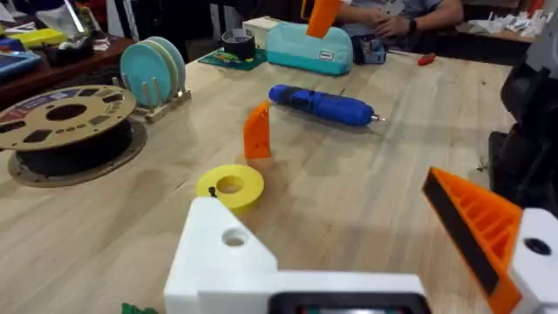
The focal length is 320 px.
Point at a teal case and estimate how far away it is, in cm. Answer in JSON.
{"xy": [309, 45], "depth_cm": 76.8}
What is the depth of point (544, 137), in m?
0.359
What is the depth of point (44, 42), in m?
1.323
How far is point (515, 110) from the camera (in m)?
0.371
